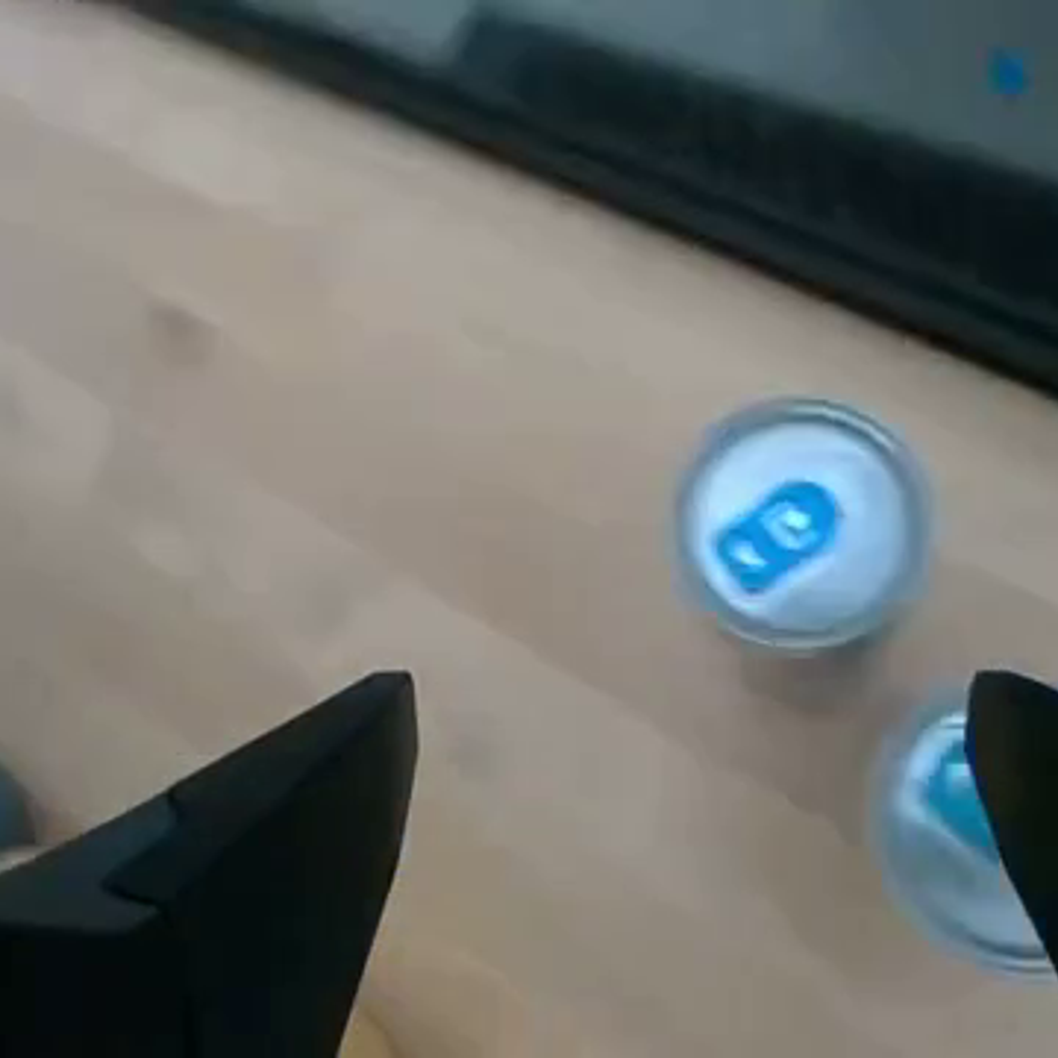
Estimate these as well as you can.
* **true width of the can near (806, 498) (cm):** 5
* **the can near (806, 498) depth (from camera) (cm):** 19
